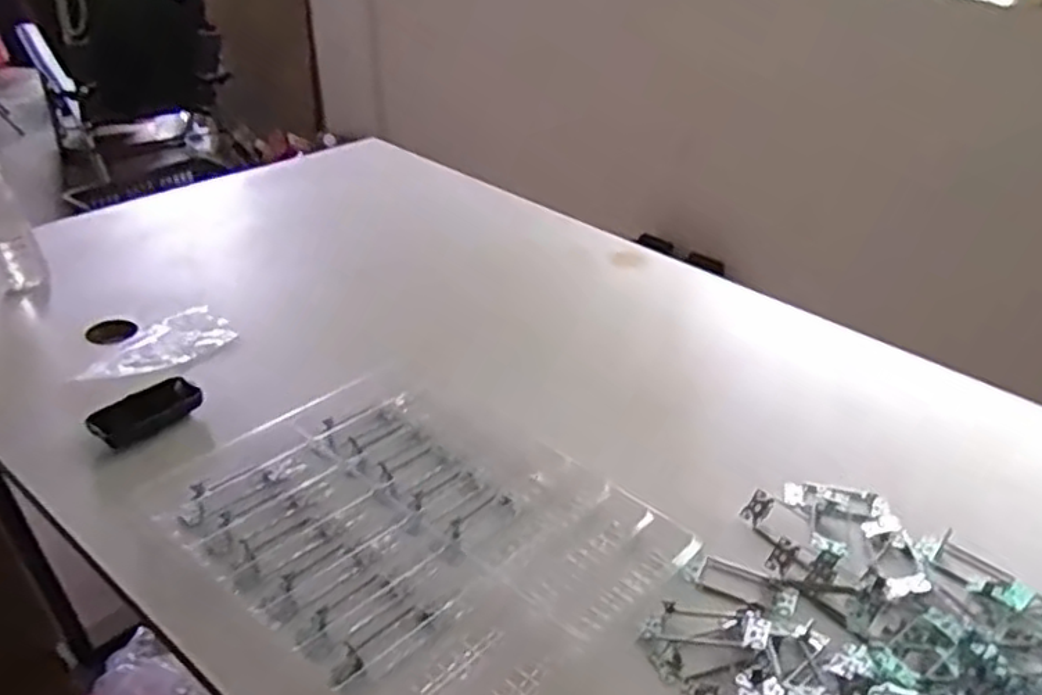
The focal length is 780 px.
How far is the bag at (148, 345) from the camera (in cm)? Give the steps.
Opposite edges: (80, 380), (222, 317)
True span ≈ 19.2 cm
Span in the image = √((222 - 80)² + (380 - 317)²) = 155 px
Distance from the camera = focal length × true span / span in the image = 780 × 19.2 / 155 = 96.6 cm
